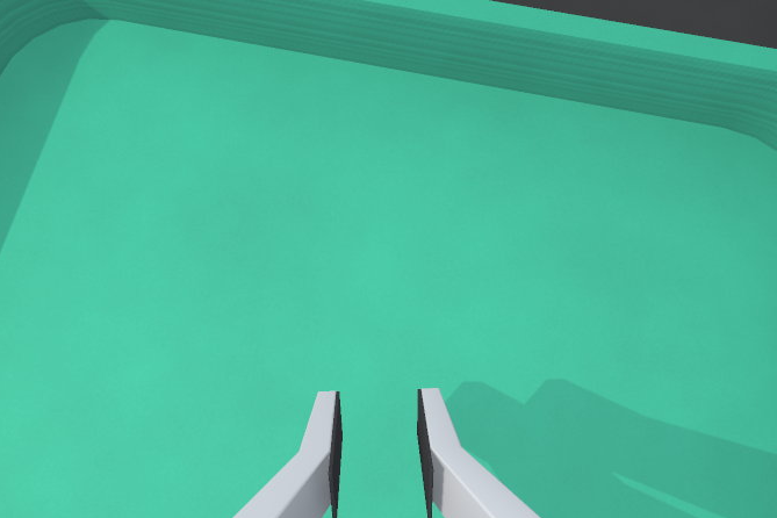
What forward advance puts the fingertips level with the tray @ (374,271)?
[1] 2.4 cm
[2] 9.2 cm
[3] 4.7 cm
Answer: [3] 4.7 cm
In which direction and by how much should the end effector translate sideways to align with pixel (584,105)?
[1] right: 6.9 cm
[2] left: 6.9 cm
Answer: [1] right: 6.9 cm
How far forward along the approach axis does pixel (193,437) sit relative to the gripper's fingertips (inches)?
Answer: 0.6 in
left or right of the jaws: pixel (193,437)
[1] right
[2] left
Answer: [2] left
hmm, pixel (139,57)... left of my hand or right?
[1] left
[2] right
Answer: [1] left
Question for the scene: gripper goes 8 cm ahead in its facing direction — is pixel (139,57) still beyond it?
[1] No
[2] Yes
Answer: [2] Yes
